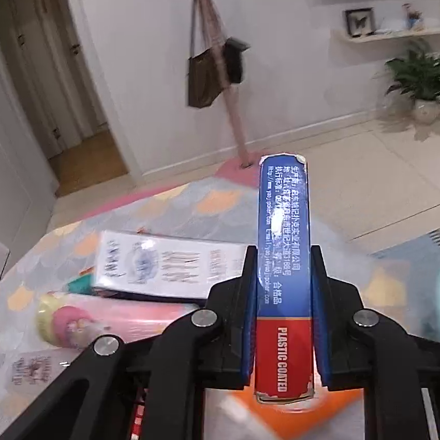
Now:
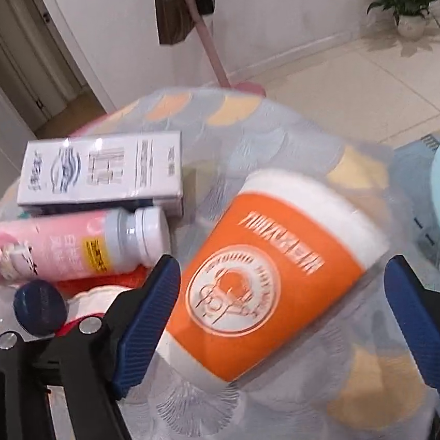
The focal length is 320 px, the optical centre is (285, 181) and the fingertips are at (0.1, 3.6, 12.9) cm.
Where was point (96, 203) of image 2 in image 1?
[171, 297]
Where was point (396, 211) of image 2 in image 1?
[412, 322]
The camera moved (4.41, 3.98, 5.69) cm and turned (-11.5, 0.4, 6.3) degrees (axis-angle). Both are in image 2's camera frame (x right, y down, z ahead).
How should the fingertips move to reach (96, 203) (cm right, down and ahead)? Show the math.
Match in image 1: (171, 297)
Lens distortion: too large to triangulate
Depth ~ 18.8 cm
Right of the camera ~ -12.8 cm
Down from the camera ~ 1.5 cm
Offset = (right, down, depth) - fingertips = (-12.8, 1.5, 18.8) - (0.1, 3.6, 12.9) = (-12.9, -2.1, 5.9) cm
Would the fingertips close on that exact spot? no
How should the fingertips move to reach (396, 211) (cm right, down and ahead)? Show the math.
Match in image 1: (412, 322)
Lens distortion: too large to triangulate
Depth ~ 19.9 cm
Right of the camera ~ 7.2 cm
Down from the camera ~ 2.0 cm
Offset = (right, down, depth) - fingertips = (7.2, 2.0, 19.9) - (0.1, 3.6, 12.9) = (7.1, -1.6, 7.0) cm
Would the fingertips close on that exact spot? no
